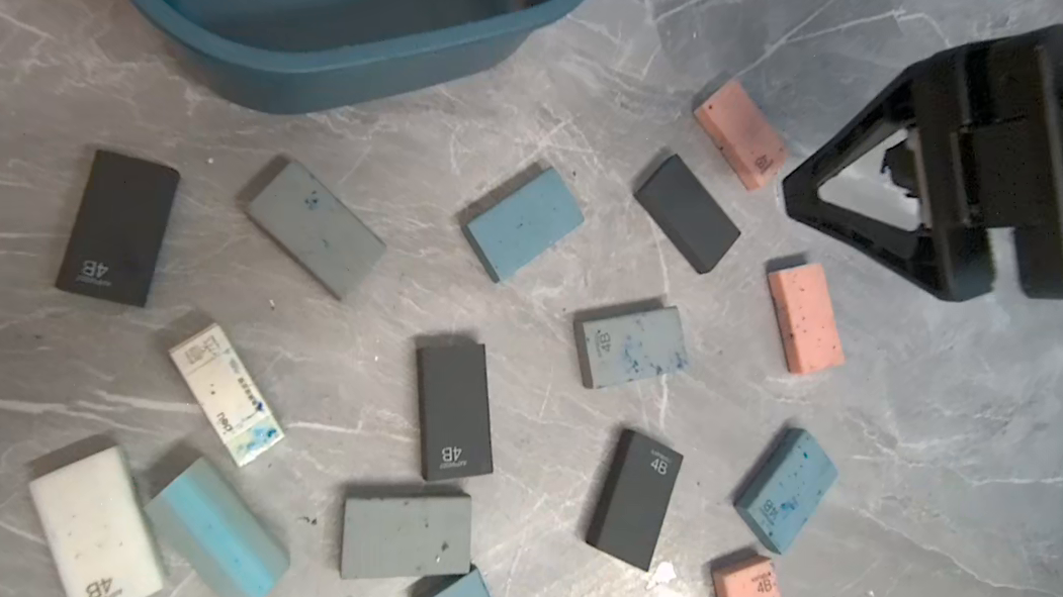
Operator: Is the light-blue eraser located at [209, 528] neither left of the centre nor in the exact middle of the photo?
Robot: no
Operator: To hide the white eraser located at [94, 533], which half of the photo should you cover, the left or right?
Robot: left
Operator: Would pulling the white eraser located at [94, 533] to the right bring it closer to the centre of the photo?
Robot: yes
